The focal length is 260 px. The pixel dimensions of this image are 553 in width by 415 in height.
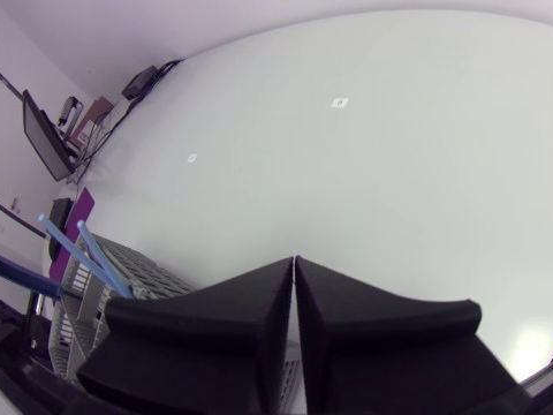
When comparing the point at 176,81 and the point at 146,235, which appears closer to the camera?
the point at 146,235

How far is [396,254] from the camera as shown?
0.580ft

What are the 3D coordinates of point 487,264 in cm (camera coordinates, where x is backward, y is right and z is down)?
(-13.5, 14.5, 4.2)

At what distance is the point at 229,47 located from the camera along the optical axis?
0.591m

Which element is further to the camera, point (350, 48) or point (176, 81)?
point (176, 81)

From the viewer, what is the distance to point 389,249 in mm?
181

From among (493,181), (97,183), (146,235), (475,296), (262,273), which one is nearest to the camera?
(262,273)

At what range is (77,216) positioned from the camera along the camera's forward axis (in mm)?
651

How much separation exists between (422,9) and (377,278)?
440 mm

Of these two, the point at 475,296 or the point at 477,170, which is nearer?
the point at 475,296

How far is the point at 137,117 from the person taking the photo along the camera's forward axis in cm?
72.8

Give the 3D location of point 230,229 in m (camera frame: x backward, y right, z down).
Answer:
(-0.274, -0.048, 0.024)

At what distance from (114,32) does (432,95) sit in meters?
1.227

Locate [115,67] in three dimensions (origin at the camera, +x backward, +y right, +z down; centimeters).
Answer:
(-110.3, -91.6, -75.5)

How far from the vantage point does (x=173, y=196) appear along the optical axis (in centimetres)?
36.5

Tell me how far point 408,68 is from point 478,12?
8.69 inches

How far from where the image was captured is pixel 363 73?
0.285 meters

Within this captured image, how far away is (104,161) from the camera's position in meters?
0.723

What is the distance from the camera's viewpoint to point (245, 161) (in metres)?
0.314

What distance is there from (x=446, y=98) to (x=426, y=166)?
8.9 centimetres

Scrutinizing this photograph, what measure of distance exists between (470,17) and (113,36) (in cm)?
128.2

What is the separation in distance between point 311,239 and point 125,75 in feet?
4.900

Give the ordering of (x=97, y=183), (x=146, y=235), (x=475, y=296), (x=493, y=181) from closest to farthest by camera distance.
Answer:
(x=475, y=296)
(x=493, y=181)
(x=146, y=235)
(x=97, y=183)
